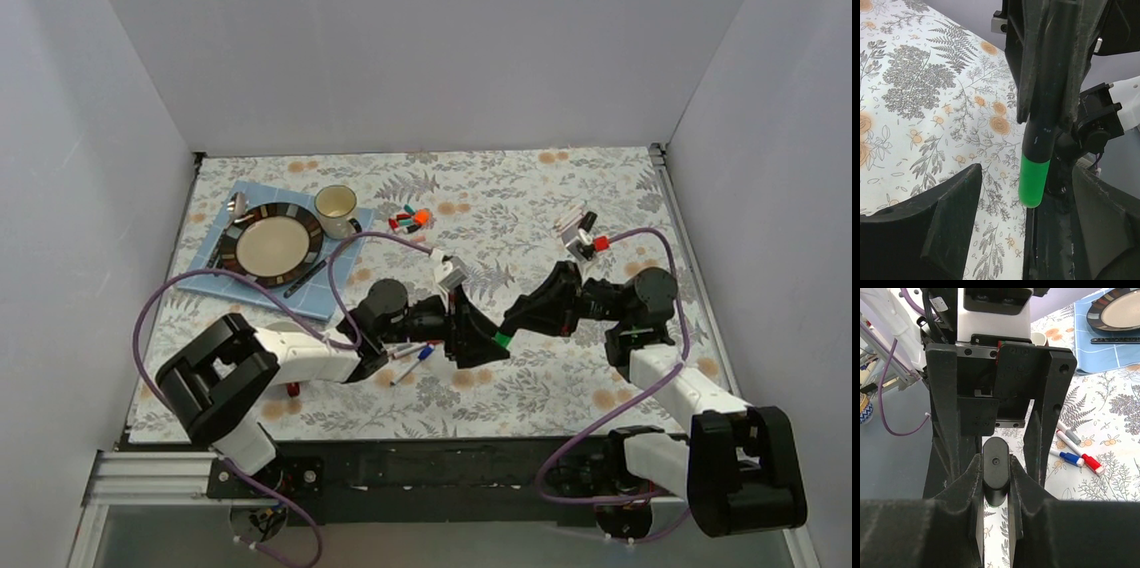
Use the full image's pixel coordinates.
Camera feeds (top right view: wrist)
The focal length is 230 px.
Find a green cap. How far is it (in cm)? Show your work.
Position in the image: (1034, 180)
Opposite edges: (1019, 179), (1044, 184)
Apparent size = √((1044 − 1019)² + (184 − 179)²) = 25 px
Real size ≈ 1.4 cm
Distance = focal length × real size ÷ apparent size = 230 × 1.4 ÷ 25 = 12.9 cm
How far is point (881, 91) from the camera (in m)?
0.308
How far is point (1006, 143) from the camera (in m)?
0.386
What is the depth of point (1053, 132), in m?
0.110
